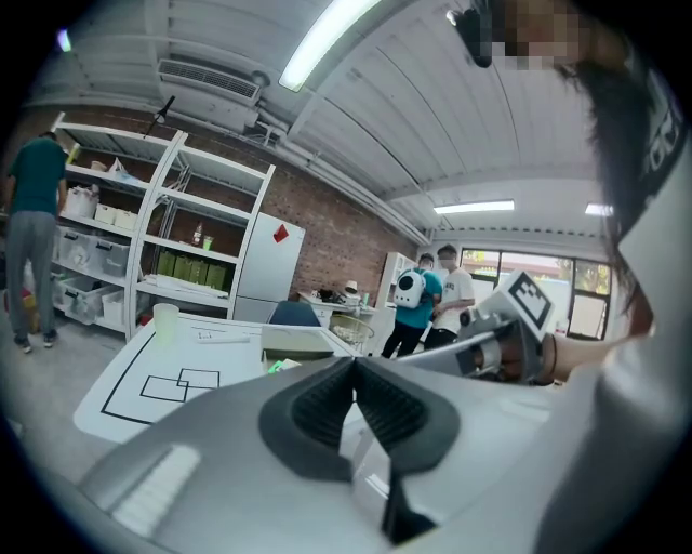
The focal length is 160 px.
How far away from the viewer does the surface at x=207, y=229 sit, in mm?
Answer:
1559 mm
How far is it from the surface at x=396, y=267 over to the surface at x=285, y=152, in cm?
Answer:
279.0 cm
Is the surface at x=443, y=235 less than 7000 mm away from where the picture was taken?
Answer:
Yes
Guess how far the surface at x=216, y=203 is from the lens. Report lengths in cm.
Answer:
113.7 cm
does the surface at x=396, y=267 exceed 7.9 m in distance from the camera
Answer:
No
